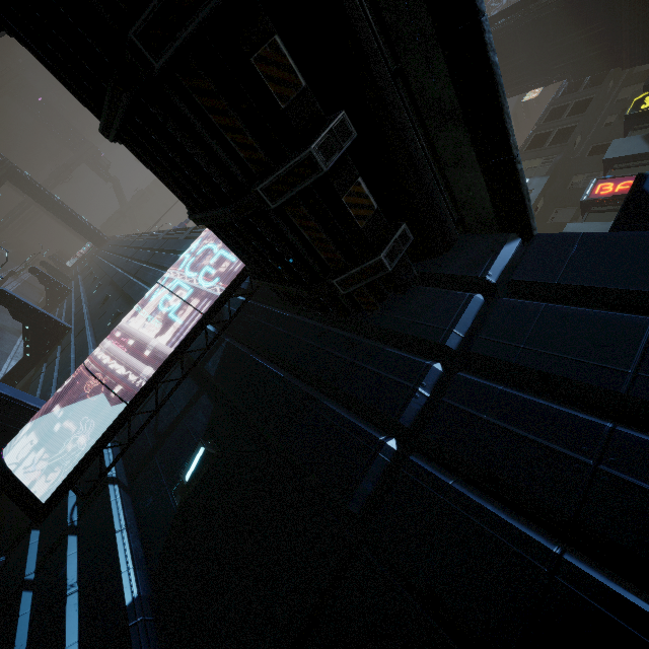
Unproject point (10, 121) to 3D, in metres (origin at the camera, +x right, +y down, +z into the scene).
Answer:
(-76.59, -49.62, 79.19)

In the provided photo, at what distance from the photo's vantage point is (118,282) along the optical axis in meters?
18.7

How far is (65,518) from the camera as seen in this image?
584 centimetres

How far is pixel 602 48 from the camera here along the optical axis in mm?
21000

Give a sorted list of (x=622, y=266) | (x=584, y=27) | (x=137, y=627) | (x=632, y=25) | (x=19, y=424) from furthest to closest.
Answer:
1. (x=584, y=27)
2. (x=632, y=25)
3. (x=19, y=424)
4. (x=137, y=627)
5. (x=622, y=266)

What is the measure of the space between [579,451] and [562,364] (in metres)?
0.71

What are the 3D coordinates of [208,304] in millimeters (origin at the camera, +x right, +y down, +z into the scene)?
(-2918, -497, 8156)

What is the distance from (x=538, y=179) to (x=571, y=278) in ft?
72.1

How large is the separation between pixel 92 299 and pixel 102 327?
30.1ft

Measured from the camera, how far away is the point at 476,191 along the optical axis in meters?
3.93

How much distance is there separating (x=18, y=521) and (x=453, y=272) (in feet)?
32.4

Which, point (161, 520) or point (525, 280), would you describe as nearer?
point (525, 280)

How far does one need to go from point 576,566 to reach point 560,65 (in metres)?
32.5

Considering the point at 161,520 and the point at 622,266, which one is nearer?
the point at 622,266

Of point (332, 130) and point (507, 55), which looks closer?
point (332, 130)

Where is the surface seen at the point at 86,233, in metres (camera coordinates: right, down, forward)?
(-33.59, -12.82, 45.84)

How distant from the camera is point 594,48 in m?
21.2

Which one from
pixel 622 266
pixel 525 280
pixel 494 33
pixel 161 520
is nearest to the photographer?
pixel 622 266

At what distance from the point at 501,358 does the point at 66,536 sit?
23.7ft

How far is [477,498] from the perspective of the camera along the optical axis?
2.46m

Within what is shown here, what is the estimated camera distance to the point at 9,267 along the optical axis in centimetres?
5050

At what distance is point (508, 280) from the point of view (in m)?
3.51

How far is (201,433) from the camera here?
17.6ft
